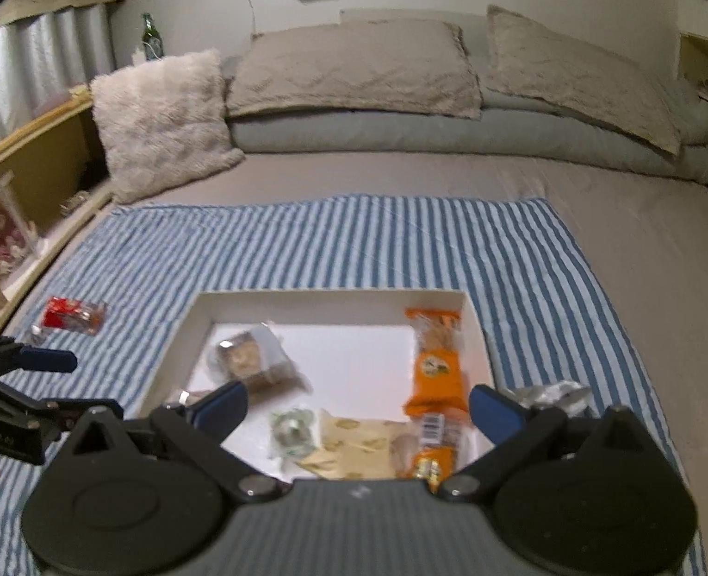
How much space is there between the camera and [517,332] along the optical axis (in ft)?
1.216

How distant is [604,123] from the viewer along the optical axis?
735mm

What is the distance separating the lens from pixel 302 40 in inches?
33.43

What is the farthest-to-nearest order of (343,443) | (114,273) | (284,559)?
1. (114,273)
2. (343,443)
3. (284,559)

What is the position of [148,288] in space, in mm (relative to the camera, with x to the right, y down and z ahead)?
(-326, -2, 475)

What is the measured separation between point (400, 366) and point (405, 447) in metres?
0.108

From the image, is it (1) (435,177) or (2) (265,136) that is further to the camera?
(2) (265,136)

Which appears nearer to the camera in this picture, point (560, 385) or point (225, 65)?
point (560, 385)

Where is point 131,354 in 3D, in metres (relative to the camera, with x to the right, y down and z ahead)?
(-0.294, 0.083, 0.376)

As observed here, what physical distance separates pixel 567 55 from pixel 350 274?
3.324 ft

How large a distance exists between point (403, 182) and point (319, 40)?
57.8 cm

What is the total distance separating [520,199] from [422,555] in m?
0.728

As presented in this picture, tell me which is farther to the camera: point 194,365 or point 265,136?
point 265,136

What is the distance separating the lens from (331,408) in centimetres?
31.5

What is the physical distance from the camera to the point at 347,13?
90.3 cm

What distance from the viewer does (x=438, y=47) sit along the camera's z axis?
81.3 centimetres

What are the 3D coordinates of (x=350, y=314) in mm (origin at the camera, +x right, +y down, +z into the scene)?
(-3, 30, 389)

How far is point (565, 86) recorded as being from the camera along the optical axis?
0.727 meters

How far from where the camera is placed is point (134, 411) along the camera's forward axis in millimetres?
312

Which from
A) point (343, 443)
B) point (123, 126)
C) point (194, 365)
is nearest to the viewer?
point (343, 443)

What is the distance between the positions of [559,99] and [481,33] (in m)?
0.405

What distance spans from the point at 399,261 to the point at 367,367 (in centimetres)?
18.7

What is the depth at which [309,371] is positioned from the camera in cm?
35.0
